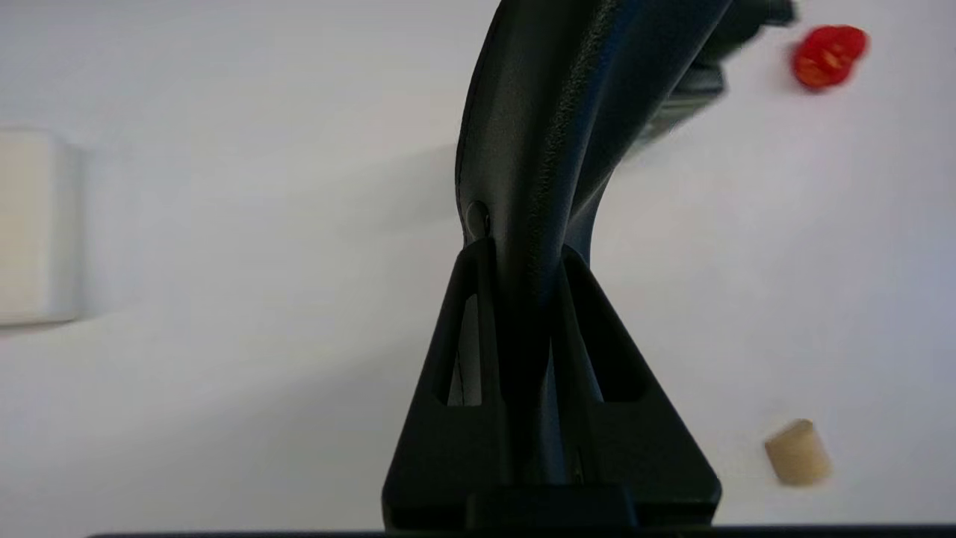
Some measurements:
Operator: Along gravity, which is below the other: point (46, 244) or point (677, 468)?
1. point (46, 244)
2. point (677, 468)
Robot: 1. point (46, 244)
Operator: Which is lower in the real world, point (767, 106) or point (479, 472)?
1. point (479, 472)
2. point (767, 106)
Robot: 2. point (767, 106)
